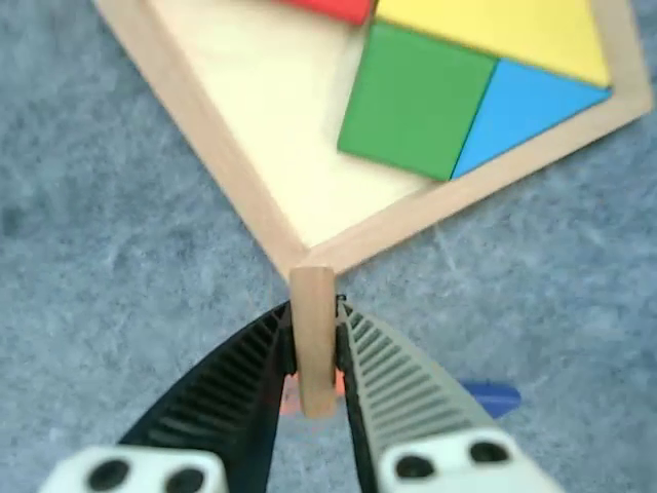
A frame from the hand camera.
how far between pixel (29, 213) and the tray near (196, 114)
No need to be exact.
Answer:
0.07m
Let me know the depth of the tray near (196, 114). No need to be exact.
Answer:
0.13m
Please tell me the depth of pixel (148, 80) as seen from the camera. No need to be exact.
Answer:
0.13m
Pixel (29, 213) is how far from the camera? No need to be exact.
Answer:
0.16m
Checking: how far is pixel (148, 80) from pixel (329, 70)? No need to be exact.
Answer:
0.05m
